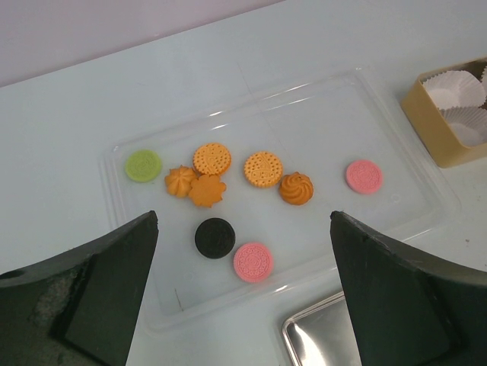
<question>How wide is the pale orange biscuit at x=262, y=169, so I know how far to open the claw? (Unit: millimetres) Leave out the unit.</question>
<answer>47</answer>
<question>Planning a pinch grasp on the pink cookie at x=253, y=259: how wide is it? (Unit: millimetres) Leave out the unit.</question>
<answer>43</answer>
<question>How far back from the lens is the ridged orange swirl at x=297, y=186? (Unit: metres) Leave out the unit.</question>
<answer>0.356</answer>
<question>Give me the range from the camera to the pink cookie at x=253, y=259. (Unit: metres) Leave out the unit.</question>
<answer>0.332</answer>
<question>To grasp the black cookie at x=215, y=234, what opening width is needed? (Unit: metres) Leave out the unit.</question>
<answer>0.044</answer>
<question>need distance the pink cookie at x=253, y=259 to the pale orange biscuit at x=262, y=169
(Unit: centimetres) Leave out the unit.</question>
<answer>10.9</answer>
